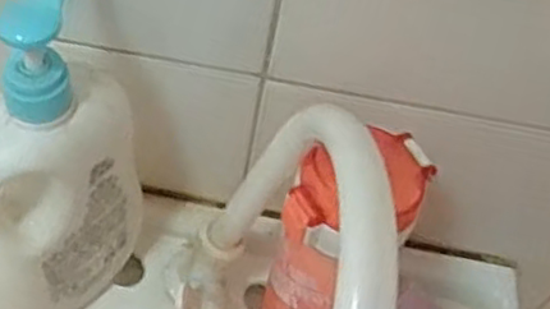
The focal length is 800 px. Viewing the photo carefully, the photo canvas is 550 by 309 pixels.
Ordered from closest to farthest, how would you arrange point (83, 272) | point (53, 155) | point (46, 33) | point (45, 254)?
point (46, 33) → point (53, 155) → point (45, 254) → point (83, 272)

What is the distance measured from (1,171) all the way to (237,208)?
0.14m

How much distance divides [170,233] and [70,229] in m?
0.14

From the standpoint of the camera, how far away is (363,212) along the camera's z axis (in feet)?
0.99

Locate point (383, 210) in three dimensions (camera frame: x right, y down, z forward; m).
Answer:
(0.039, 0.020, 0.305)

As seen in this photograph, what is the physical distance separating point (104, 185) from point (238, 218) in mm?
82

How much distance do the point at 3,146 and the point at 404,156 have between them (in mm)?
208

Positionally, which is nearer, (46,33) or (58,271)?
(46,33)

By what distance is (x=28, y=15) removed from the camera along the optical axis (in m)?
0.37

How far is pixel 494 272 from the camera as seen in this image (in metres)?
0.61

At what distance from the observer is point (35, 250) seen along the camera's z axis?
456 millimetres

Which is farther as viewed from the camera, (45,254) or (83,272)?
(83,272)

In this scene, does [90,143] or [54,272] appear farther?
[54,272]

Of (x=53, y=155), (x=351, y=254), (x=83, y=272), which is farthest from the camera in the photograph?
(x=83, y=272)

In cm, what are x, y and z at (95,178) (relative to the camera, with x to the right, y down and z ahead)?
(-10.2, 1.4, 44.8)

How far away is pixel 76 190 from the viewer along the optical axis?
0.44 metres

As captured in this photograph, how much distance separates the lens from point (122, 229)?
1.726ft

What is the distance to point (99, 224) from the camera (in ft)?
1.61

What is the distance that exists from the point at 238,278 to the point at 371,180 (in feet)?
0.97

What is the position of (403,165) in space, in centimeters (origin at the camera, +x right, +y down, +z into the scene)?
(6.5, 0.5, 42.2)

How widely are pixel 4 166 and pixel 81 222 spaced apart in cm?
7.6

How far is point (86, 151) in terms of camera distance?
1.405 ft

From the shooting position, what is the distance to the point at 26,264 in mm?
463
